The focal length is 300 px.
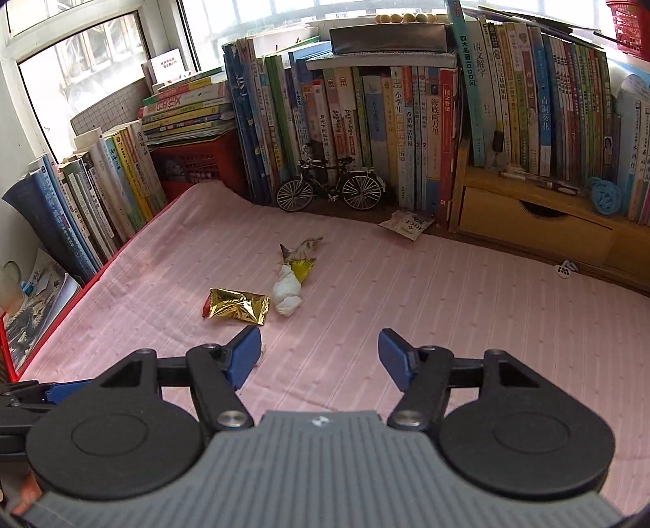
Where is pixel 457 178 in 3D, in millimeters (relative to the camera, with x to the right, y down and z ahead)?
(176, -106, 359)

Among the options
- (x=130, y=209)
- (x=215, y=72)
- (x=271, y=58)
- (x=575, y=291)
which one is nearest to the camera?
(x=575, y=291)

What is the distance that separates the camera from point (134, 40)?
21.07 inches

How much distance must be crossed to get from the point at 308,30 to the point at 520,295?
0.568 m

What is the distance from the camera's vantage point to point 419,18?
1.042 ft

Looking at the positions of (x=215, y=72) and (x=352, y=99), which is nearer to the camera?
(x=352, y=99)

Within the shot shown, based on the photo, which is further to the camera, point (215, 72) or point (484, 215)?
point (215, 72)

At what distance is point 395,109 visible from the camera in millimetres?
369

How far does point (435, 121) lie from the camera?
0.353 m

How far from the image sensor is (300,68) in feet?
1.219

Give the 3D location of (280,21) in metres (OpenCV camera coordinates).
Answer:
(-0.103, -0.576, 0.561)

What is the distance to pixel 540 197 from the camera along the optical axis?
1.016 ft

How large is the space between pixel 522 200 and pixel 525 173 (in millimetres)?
44

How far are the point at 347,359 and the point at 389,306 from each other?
8.1 cm

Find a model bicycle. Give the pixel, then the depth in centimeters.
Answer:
[330,188], 48.3 centimeters

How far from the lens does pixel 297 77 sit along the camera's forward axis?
37.8 centimetres

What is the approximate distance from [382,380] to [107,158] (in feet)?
1.909

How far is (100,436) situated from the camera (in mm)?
41
